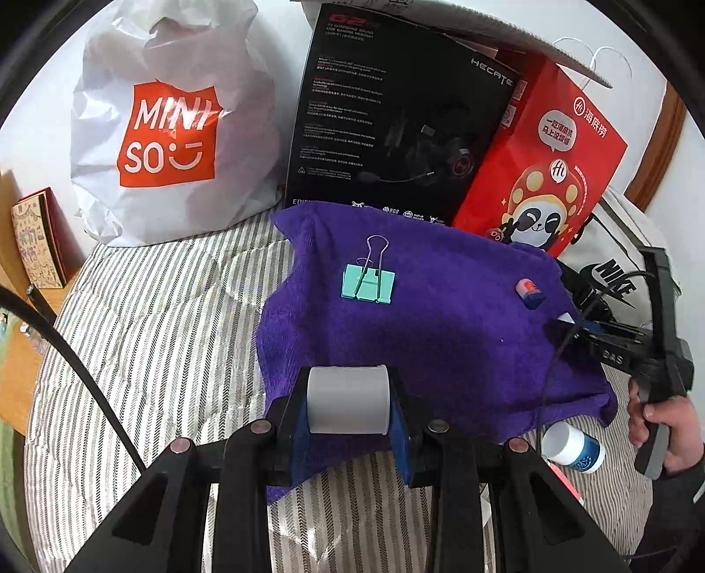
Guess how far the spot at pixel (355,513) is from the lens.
I'd say 129 millimetres.
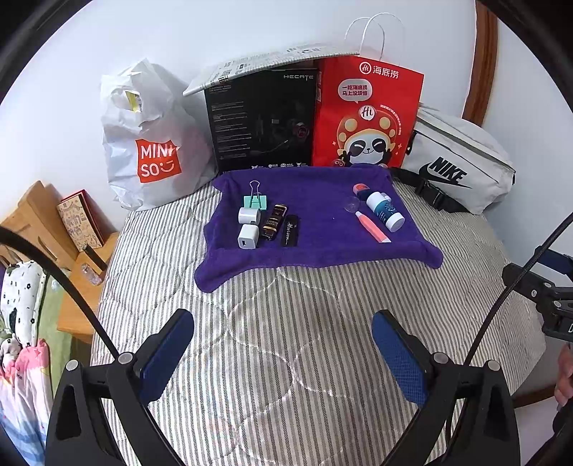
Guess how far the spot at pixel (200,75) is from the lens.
I'd say 306 millimetres.
